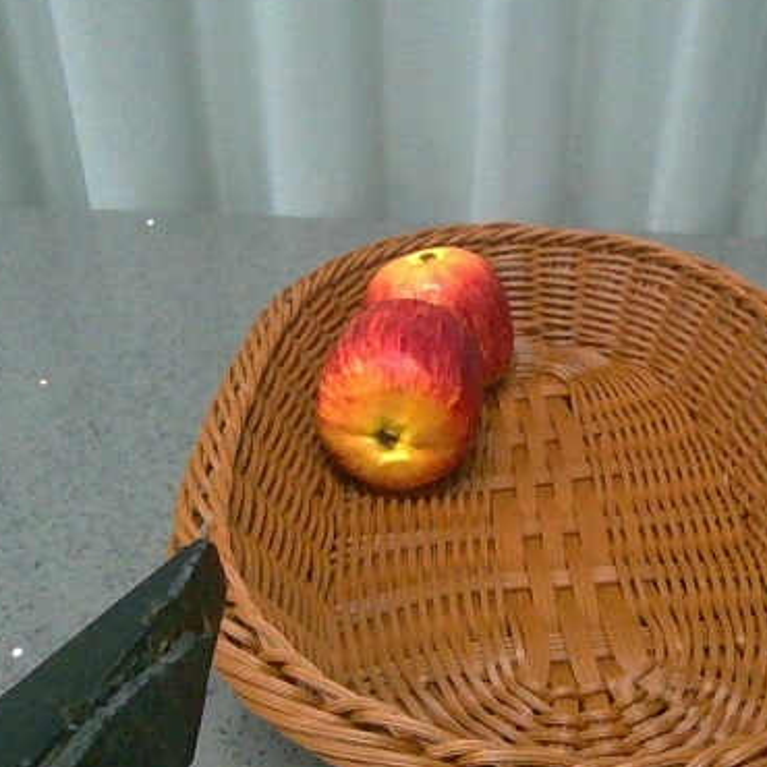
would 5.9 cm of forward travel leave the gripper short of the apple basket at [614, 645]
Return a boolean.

True

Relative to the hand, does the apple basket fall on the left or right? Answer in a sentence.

I'd say right.

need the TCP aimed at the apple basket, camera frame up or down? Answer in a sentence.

Move down in the image.

